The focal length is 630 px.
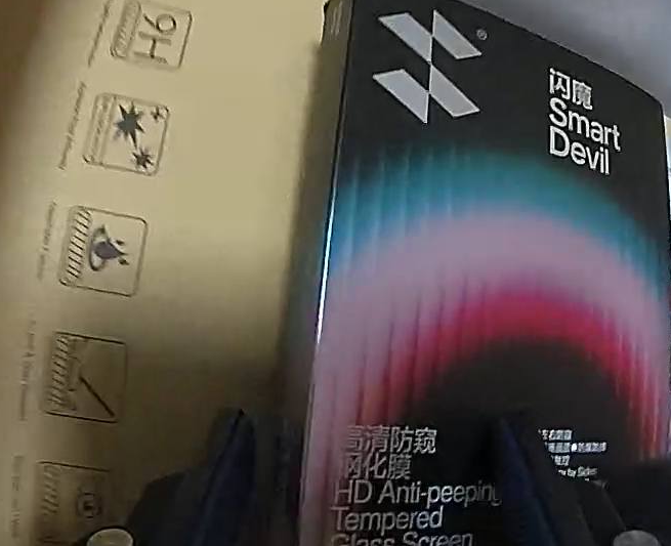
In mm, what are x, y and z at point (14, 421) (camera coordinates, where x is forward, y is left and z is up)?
(111, 64, -29)

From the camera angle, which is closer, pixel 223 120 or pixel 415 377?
pixel 415 377

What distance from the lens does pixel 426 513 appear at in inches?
4.29

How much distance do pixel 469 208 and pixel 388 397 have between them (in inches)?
1.59

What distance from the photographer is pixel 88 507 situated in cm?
11.4

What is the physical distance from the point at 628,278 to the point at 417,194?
2.31 inches

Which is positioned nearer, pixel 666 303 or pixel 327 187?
pixel 327 187

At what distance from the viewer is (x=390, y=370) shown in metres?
0.111

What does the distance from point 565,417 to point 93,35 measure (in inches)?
5.25

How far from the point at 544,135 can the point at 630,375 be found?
58 mm

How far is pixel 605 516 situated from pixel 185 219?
0.099 metres

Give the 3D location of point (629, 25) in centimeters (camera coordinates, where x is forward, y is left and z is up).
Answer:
(15.6, -8.3, 7.1)

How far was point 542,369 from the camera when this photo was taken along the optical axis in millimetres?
123

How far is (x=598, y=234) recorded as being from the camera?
0.133 metres

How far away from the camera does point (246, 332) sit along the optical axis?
0.132m

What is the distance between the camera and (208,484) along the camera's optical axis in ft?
0.305

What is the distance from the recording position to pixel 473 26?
12.6 centimetres

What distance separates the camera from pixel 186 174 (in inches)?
5.21

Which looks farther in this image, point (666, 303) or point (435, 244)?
point (666, 303)

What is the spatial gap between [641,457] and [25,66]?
6.51 inches

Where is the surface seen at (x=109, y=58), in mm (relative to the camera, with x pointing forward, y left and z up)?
(129, 51, 48)
